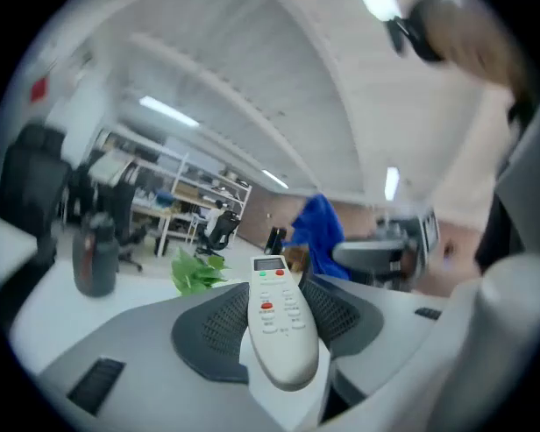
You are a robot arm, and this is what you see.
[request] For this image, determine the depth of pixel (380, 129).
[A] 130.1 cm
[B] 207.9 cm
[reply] A
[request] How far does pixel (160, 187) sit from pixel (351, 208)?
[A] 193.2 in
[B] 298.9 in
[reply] A
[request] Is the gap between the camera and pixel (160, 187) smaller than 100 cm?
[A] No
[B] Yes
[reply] A
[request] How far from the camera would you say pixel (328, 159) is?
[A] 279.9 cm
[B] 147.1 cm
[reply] A
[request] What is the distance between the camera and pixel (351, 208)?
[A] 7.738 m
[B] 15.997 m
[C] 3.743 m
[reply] C
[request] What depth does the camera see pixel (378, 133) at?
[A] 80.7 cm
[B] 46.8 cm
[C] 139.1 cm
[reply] C
